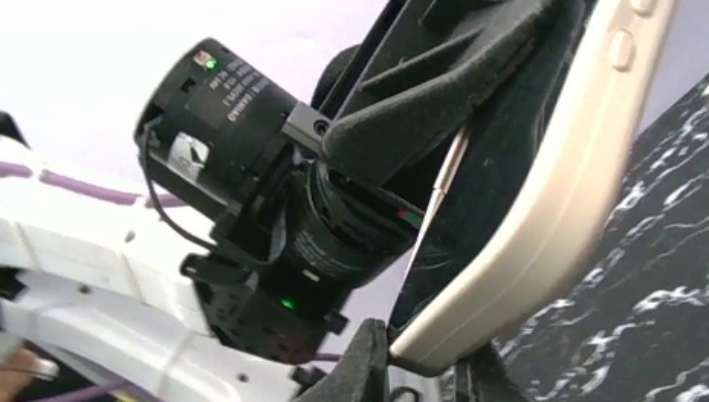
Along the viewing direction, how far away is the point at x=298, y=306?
0.310m

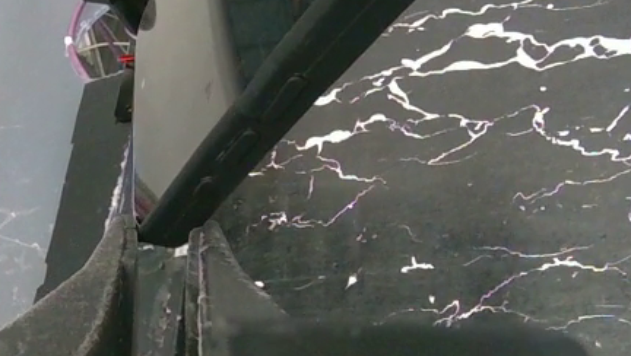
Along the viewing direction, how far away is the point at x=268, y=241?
0.383m

